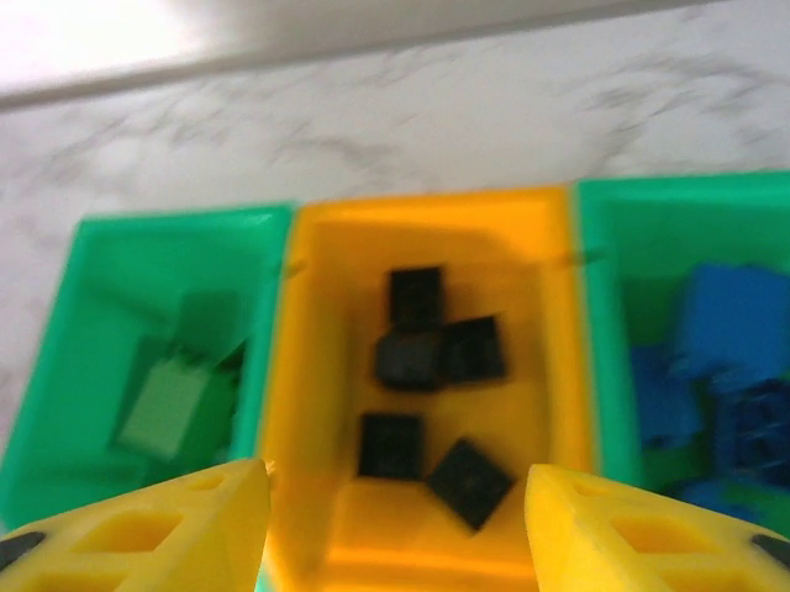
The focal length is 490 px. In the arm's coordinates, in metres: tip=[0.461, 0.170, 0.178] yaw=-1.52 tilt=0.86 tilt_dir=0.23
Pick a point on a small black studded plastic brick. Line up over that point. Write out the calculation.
Small black studded plastic brick: pixel (467, 481)
Spot straight below the gripper: (462, 502)
Gap right in the image ≈ 0.003 m
Gap up in the image ≈ 0.009 m
Image right, in the arm's axes = (cos(yaw), sin(yaw)) = (cos(-1.52), sin(-1.52)) = (0.051, -0.999)
Image up, in the arm's axes = (-sin(yaw), cos(yaw)) = (0.999, 0.051)
Move = gap right × image right + gap up × image up = 0.003 × (0.051, -0.999) + 0.009 × (0.999, 0.051) = (0.009, -0.003) m
Target = tip + move = (0.461, 0.170) + (0.009, -0.003) = (0.470, 0.167) m
Distance to move = √(0.009² + (-0.003)²) = 0.009 m
Lined up before moving (within 0.02 m)? 0.009 < 0.02, so yes
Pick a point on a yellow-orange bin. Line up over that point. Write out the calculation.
Yellow-orange bin: pixel (347, 530)
Spot straight below the gripper: (462, 502)
Gap right in the image ≈ -0.057 m
Gap up in the image ≈ -0.012 m
Image right, in the arm's axes = (cos(yaw), sin(yaw)) = (cos(-1.52), sin(-1.52)) = (0.051, -0.999)
Image up, in the arm's axes = (-sin(yaw), cos(yaw)) = (0.999, 0.051)
Move = gap right × image right + gap up × image up = -0.057 × (0.051, -0.999) + (-0.012) × (0.999, 0.051) = (-0.015, 0.056) m
Target = tip + move = (0.461, 0.170) + (-0.015, 0.056) = (0.446, 0.226) m
Distance to move = √((-0.015)² + 0.056²) = 0.058 m
Lined up before moving (within 0.02 m)? 0.058 ≥ 0.02, so no
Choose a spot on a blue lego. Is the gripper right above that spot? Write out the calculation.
Blue lego: pixel (733, 336)
Spot straight below the gripper: (462, 502)
Gap right in the image ≈ 0.107 m
Gap up in the image ≈ 0.055 m
Image right, in the arm's axes = (cos(yaw), sin(yaw)) = (cos(-1.52), sin(-1.52)) = (0.051, -0.999)
Image up, in the arm's axes = (-sin(yaw), cos(yaw)) = (0.999, 0.051)
Move = gap right × image right + gap up × image up = 0.107 × (0.051, -0.999) + 0.055 × (0.999, 0.051) = (0.060, -0.104) m
Target = tip + move = (0.461, 0.170) + (0.060, -0.104) = (0.521, 0.066) m
Distance to move = √(0.060² + (-0.104)²) = 0.120 m
Lined up (within 0.02 m)? 0.120 ≥ 0.02, so no
